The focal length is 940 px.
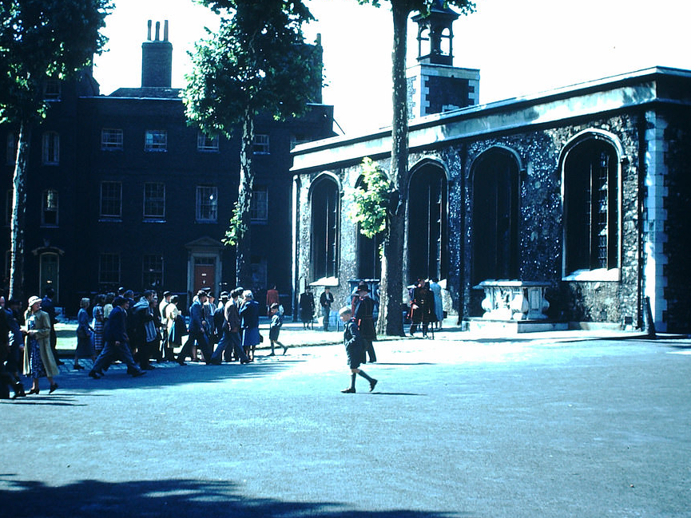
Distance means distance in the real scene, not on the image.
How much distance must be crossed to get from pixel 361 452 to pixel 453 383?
6597mm

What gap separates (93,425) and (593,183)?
1971 centimetres

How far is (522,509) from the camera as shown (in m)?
6.93

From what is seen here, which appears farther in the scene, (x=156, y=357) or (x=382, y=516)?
(x=156, y=357)

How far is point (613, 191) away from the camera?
87.9 ft

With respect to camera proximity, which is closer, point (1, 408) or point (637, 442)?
point (637, 442)

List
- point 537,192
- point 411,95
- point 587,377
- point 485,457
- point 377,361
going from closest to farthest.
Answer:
1. point 485,457
2. point 587,377
3. point 377,361
4. point 537,192
5. point 411,95

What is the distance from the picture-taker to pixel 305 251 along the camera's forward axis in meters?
42.3

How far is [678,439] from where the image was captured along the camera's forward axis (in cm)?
995

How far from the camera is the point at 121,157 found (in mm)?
49324

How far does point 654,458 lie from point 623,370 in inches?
324

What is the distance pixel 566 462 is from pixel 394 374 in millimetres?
8724

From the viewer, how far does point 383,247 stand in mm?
28244

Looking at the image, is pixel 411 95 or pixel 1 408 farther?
pixel 411 95

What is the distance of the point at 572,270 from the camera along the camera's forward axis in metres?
28.1

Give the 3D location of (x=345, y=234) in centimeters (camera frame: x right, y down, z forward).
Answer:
(0, -103, 3928)

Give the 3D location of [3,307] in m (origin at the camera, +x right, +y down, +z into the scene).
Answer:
(-5.27, 0.75, 14.46)

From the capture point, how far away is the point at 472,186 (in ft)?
104

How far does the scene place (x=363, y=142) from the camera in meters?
38.2

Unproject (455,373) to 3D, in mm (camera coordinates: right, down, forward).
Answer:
(2029, 2103, 17426)

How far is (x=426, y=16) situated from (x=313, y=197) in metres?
13.2

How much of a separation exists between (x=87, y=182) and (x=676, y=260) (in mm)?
32469

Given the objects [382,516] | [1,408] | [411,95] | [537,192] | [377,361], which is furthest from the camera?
[411,95]
